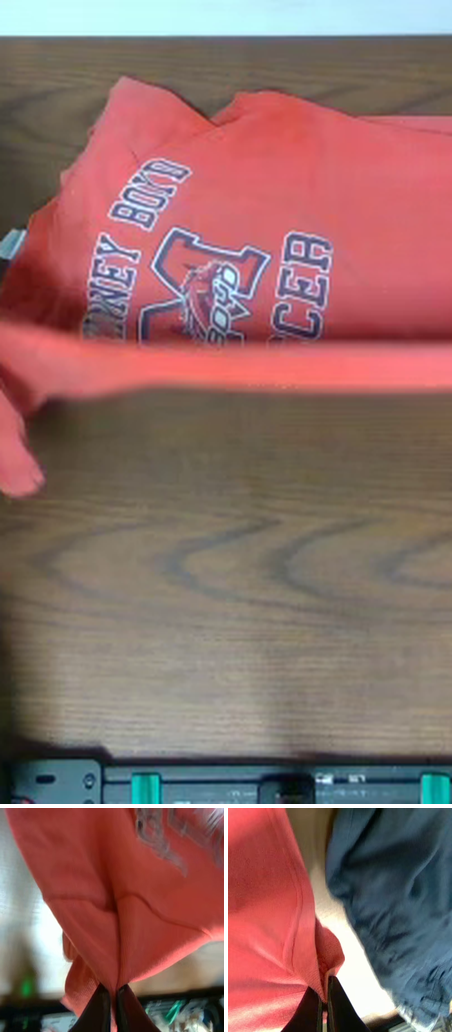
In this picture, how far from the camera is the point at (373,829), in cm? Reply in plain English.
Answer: Looks like 20.0 cm.
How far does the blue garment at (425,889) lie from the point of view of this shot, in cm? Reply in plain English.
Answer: Roughly 21.0 cm from the viewpoint.
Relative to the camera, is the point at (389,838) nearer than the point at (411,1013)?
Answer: yep
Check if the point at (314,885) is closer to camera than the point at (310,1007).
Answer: nope
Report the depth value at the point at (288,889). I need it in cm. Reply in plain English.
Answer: Maybe 20.1 cm.
